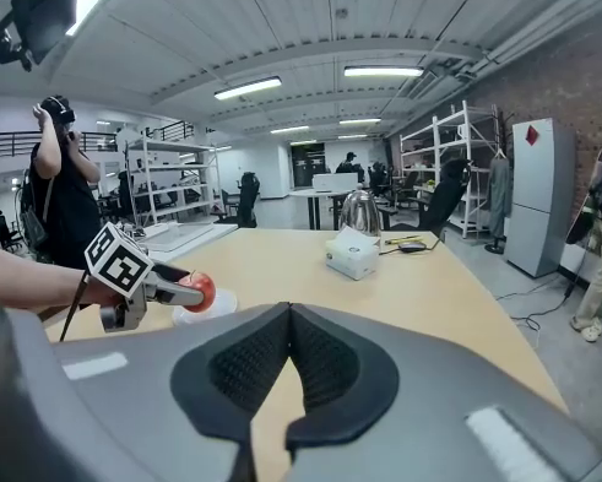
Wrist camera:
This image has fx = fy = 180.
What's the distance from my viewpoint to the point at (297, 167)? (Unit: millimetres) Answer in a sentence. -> The point at (297, 167) appears at a camera distance of 4915 millimetres.
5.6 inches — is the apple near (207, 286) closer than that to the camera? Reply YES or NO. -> NO
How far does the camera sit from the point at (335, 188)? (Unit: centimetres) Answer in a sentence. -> From the lens, the point at (335, 188) is about 252.1 centimetres away.
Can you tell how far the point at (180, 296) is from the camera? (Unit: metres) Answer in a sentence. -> The point at (180, 296) lies at roughly 0.276 metres from the camera.
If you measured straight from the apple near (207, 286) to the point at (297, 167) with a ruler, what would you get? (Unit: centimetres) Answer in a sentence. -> The straight-line distance between the apple near (207, 286) and the point at (297, 167) is 505.9 centimetres.
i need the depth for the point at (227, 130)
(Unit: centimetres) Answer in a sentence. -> The point at (227, 130) is at a depth of 428.7 centimetres.
